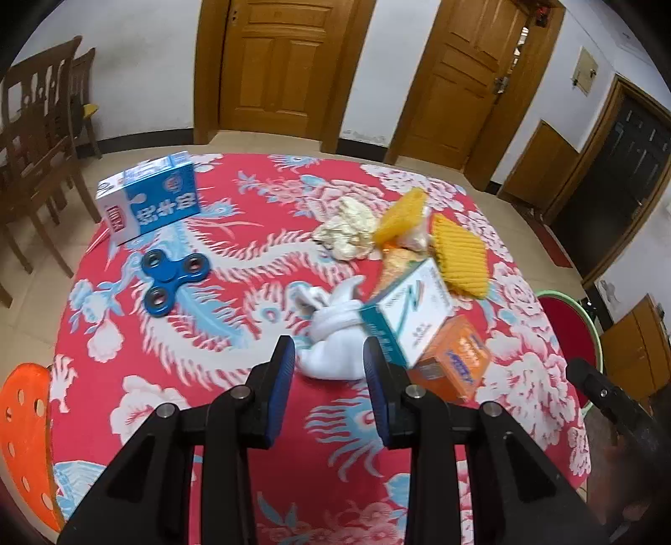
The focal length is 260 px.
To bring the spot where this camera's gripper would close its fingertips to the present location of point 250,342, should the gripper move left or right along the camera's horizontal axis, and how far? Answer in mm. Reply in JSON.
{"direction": "left", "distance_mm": 61}

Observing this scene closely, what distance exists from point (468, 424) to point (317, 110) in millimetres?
1893

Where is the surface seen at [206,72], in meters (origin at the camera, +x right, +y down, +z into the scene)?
(-0.780, -1.266, 1.063)

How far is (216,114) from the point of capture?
4.753 ft

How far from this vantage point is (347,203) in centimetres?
24.0

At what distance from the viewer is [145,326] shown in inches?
6.46

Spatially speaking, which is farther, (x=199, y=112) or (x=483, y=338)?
(x=199, y=112)

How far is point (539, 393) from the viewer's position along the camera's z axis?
191 millimetres

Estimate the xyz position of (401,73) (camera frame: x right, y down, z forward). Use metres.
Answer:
(0.416, -1.244, 1.163)

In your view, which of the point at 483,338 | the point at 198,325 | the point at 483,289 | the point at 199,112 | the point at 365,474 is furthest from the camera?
the point at 199,112

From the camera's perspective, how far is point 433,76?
132.1cm

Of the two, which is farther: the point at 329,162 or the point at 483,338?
the point at 329,162

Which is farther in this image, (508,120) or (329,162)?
(508,120)

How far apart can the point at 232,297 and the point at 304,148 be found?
1.648 metres

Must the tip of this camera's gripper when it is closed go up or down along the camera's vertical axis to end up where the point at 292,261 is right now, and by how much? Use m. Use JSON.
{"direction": "up", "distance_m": 0.049}

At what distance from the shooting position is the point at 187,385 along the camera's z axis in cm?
14.9

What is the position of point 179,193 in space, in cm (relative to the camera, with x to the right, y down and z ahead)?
(-15.6, -8.5, 22.0)

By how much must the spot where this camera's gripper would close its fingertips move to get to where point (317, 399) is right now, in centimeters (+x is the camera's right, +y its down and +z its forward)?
(-1.0, 5.0, 3.5)

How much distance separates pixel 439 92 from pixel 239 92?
144.9cm

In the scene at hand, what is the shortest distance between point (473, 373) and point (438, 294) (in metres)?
0.071

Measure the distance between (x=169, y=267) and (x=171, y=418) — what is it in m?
0.168

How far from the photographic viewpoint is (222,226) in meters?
0.247

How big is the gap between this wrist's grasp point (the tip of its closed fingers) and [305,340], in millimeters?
65

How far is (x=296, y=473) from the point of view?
0.129 m

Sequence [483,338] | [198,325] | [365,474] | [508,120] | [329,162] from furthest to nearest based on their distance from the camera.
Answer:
[508,120] > [329,162] > [483,338] > [198,325] > [365,474]

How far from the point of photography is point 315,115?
1.548 m

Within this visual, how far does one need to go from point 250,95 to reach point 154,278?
182.7 cm
